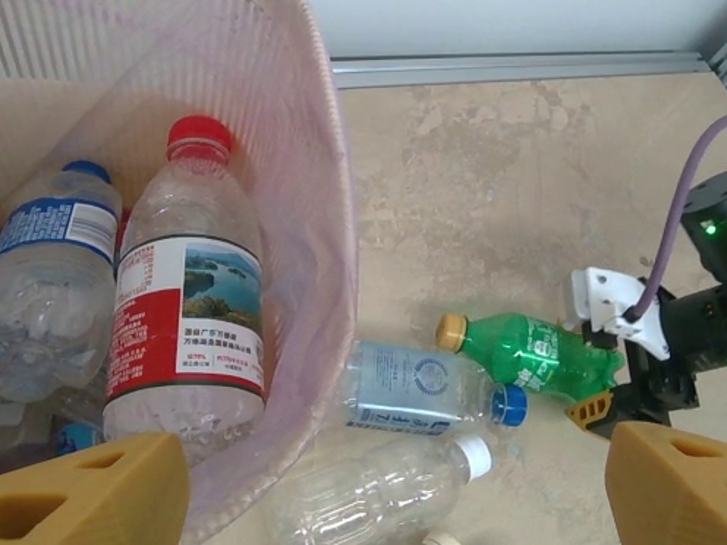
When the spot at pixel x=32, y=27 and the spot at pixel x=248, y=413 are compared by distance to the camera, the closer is the spot at pixel x=248, y=413.
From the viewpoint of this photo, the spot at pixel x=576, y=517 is 46.7 cm away.
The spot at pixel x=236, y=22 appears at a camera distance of 24.9 cm.
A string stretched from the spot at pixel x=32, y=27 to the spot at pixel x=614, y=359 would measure 46.8 cm.
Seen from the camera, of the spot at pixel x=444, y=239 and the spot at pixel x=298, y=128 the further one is the spot at pixel x=444, y=239.
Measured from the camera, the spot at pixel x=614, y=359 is 48.2 cm away.
